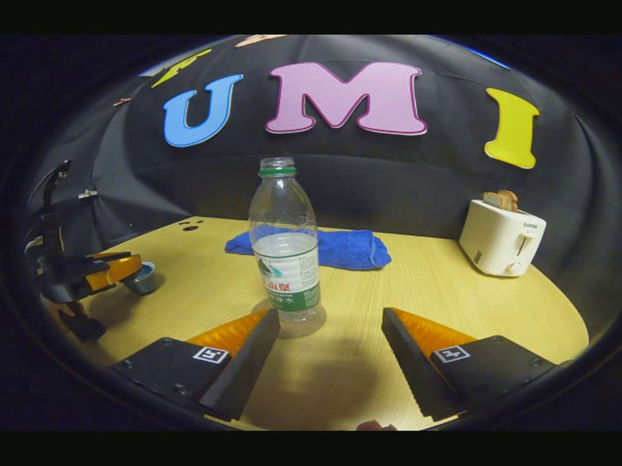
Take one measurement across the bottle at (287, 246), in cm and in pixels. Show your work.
Real size ≈ 6.1 cm
Endpoints: (253, 251), (317, 242)
Size in the image = √((317 − 253)² + (251 − 242)²) = 65 px
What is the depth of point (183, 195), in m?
0.581
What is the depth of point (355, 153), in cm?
44.7
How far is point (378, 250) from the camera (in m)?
0.427
